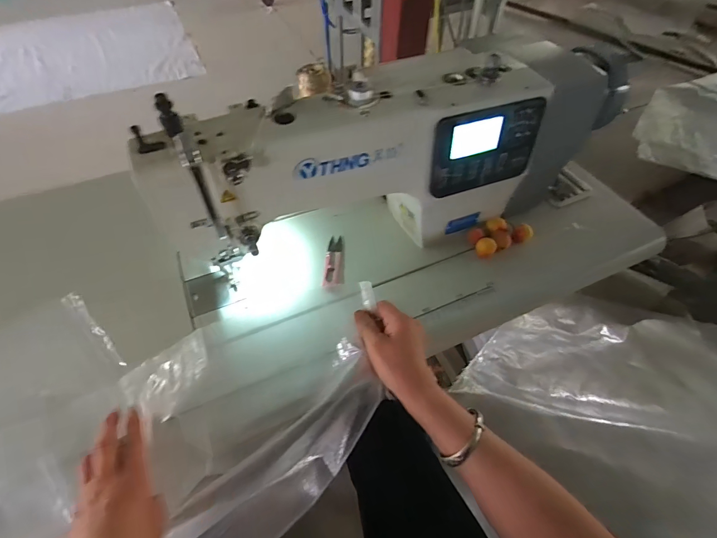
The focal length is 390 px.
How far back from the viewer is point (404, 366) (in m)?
0.41

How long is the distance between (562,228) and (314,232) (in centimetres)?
39.8

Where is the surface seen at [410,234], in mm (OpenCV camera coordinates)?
(78, -53, 586)

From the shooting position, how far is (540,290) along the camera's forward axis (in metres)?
0.69

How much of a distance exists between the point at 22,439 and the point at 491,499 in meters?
0.47

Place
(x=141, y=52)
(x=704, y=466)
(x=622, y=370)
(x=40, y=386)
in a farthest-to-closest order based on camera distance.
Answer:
(x=141, y=52) > (x=622, y=370) > (x=704, y=466) > (x=40, y=386)

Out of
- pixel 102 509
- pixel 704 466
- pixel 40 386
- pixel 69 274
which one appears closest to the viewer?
pixel 102 509

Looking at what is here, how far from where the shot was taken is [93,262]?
1.697 feet

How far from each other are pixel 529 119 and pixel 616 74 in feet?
0.53

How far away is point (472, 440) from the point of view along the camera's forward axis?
370 mm

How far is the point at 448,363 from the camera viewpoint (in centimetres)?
115.1

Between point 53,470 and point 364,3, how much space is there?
1716 mm

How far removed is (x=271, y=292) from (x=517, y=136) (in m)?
0.37

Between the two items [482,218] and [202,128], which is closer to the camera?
[202,128]

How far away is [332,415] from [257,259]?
0.810 feet

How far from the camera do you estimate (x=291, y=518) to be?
0.45 meters

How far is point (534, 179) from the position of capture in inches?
23.83

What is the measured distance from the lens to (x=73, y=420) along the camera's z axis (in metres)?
0.41

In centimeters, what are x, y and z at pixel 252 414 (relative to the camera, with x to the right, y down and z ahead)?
(-11.4, 15.7, 41.7)

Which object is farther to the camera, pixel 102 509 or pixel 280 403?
pixel 280 403

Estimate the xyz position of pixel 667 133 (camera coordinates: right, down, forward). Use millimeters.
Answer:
(1065, -468, 1334)

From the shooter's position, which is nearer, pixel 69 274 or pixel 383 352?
pixel 383 352

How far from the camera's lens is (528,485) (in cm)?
35.8
